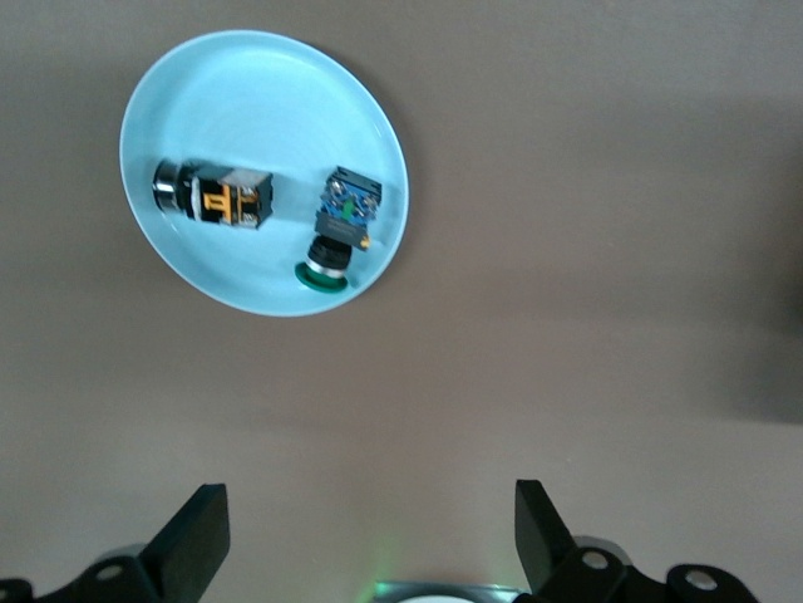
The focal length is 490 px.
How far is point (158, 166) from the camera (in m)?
0.299
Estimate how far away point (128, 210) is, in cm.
34.4
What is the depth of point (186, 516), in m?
0.128
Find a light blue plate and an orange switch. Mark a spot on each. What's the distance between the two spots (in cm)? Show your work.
Light blue plate: at (251, 113), depth: about 30.6 cm
Orange switch: at (217, 199), depth: about 29.8 cm
Offset in the image plane: about 5.9 cm
Depth offset = 30.6 - 29.8 = 0.8 cm
Distance = sqrt(offset in the image plane^2 + depth offset^2) = sqrt(5.9^2 + 0.8^2) = 6.0 cm
